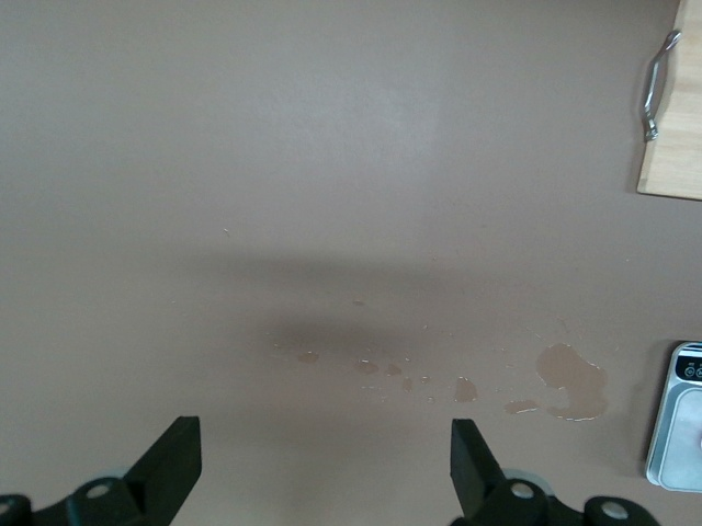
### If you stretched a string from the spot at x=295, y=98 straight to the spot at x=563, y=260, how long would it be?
375 millimeters

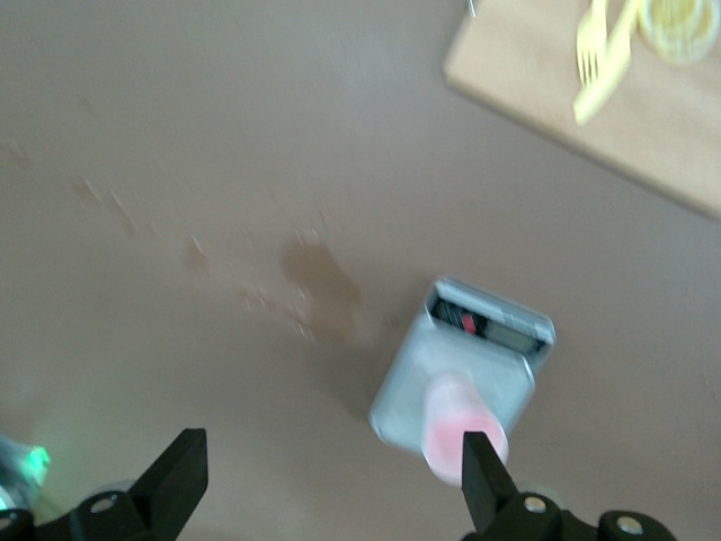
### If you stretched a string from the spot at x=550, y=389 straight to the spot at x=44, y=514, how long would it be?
684 millimeters

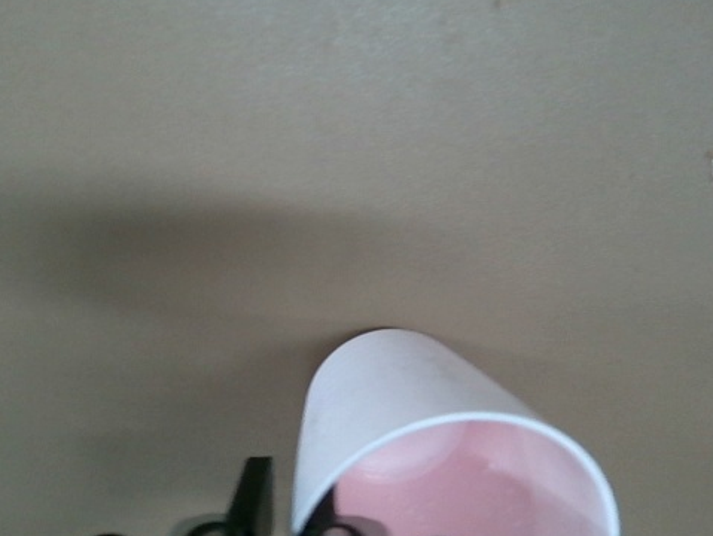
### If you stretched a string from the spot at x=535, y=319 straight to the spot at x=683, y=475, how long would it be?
97 millimeters

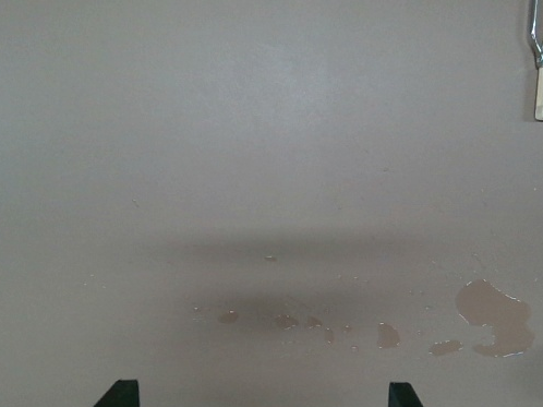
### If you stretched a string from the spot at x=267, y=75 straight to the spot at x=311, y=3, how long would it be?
93 millimeters

